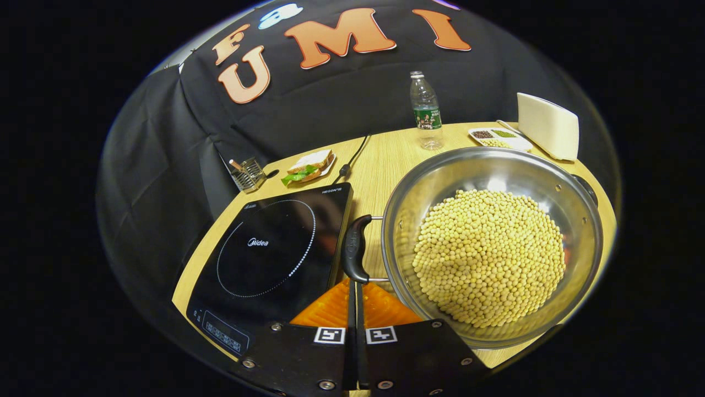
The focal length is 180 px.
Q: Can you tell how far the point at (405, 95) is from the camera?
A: 49.8 centimetres
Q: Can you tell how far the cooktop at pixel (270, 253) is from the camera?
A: 20.4 centimetres
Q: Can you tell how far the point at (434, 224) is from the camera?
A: 20.8 centimetres
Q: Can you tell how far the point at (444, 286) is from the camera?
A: 14.5 centimetres
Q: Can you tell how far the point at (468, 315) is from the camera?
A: 11.0 centimetres
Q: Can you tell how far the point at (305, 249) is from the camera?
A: 19.6 centimetres
